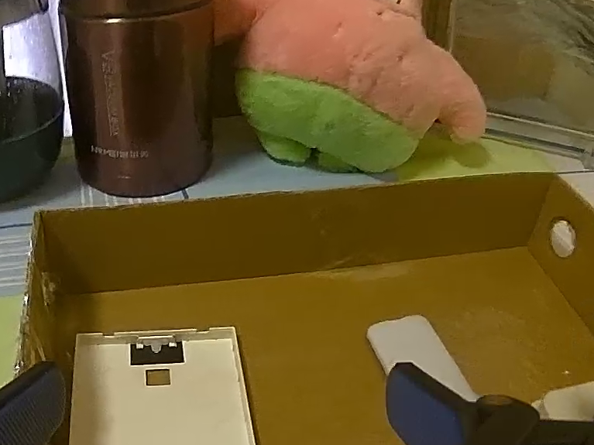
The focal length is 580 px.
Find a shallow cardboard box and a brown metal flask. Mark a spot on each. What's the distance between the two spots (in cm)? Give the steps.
Shallow cardboard box: pixel (321, 220), depth: about 34.0 cm
Brown metal flask: pixel (135, 54), depth: about 37.3 cm
Offset in the image plane: about 16.2 cm
Depth offset = 37.3 - 34.0 = 3.3 cm
Total distance = sqrt(offset in the image plane^2 + depth offset^2) = sqrt(16.2^2 + 3.3^2) = 16.5 cm
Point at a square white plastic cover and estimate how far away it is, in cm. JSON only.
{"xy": [162, 408], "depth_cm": 27.6}
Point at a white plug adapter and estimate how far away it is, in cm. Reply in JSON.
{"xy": [580, 400], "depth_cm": 24.4}
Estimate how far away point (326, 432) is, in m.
0.27
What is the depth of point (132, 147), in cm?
41.1
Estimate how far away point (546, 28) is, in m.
0.47
